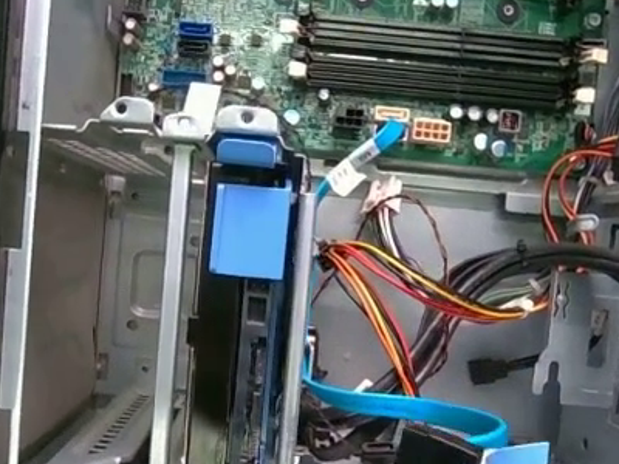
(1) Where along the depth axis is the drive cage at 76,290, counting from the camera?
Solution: Around 11.0 inches
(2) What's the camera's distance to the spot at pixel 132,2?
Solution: Around 12.0 inches
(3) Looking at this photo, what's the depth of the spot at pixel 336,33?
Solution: Around 12.3 inches
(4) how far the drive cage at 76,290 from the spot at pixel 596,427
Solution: Around 10.0 inches
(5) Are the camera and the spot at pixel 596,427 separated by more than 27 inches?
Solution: No
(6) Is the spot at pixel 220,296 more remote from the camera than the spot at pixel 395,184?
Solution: No
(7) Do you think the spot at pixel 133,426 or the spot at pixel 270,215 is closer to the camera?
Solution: The spot at pixel 270,215
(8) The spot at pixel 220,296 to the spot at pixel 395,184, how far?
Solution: Around 6.5 inches
